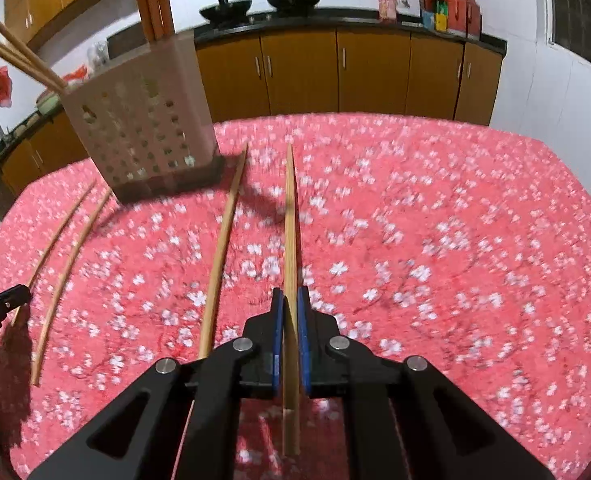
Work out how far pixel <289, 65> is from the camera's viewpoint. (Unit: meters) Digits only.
1.027
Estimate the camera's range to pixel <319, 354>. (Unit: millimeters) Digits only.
77
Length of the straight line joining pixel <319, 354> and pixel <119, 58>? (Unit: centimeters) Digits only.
22.1
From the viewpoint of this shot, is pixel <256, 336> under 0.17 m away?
yep
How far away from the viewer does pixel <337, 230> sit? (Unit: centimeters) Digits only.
17.8
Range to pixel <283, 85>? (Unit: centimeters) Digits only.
111.1
